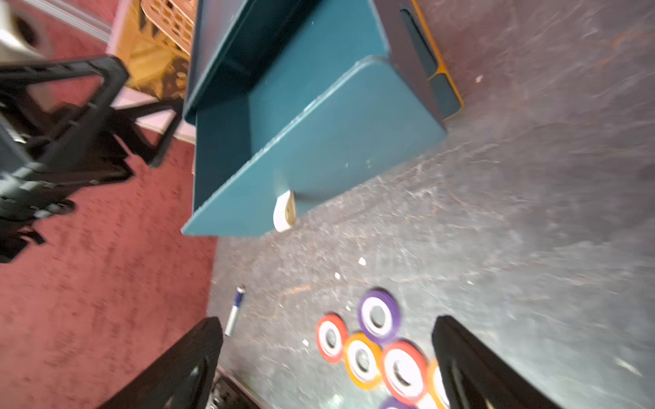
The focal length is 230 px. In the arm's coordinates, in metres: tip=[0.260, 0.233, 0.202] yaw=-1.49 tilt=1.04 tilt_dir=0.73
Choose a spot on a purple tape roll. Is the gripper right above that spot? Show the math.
Purple tape roll: at (380, 334)
Spot straight below the gripper: (467, 300)
Offset right in the picture ≈ -0.095 m
Offset up in the picture ≈ -0.041 m
Picture right, in the arm's axes = (cos(yaw), sin(yaw)) = (cos(-1.49), sin(-1.49)) = (0.081, -0.997)
Picture up, in the arm's axes = (-sin(yaw), cos(yaw)) = (0.997, 0.081)
Move = offset right * picture right + offset up * picture up = -0.095 * (0.081, -0.997) + (-0.041) * (0.997, 0.081) = (-0.049, 0.091) m
Target = tip + move = (0.260, 0.233) + (-0.049, 0.091) = (0.211, 0.324) m
Distance to move = sqrt((-0.049)^2 + 0.091^2) = 0.103 m
Lined up (within 0.02 m)? 0.103 >= 0.02, so no
